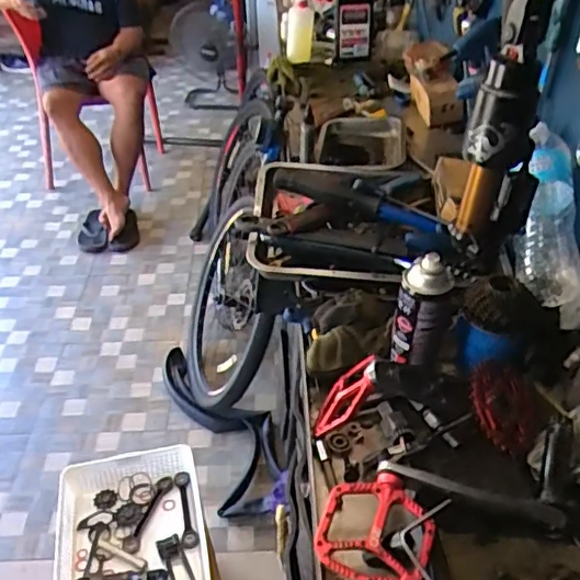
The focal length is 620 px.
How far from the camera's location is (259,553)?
1.55 meters

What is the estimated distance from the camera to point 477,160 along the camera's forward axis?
0.58 m

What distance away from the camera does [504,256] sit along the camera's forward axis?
0.93 m

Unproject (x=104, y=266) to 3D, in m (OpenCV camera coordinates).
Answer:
(-0.747, -0.092, 2.516)

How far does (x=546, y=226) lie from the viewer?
0.91 meters

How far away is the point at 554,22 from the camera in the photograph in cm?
95.5

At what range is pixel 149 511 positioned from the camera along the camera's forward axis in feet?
3.86

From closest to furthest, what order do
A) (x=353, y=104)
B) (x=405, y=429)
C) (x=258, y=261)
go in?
(x=405, y=429)
(x=258, y=261)
(x=353, y=104)

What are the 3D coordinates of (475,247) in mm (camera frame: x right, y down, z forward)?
(187, -43, 627)

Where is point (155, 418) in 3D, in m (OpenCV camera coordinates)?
(-0.417, 0.398, 1.914)

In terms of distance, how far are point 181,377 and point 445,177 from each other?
1.25m

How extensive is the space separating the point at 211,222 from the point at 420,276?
6.651 ft

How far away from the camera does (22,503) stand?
5.462 ft

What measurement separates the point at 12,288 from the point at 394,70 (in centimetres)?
162.3

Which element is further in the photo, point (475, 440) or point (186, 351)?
point (186, 351)

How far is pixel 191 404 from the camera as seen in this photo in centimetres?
191.9

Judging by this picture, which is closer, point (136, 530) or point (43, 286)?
point (136, 530)

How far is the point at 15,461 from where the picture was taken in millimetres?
1769

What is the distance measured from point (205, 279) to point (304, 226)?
48.00 inches

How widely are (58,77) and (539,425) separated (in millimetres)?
2473

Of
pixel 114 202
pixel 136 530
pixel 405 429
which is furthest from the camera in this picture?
pixel 114 202

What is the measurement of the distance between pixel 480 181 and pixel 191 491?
90.0cm

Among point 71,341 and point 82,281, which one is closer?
point 71,341
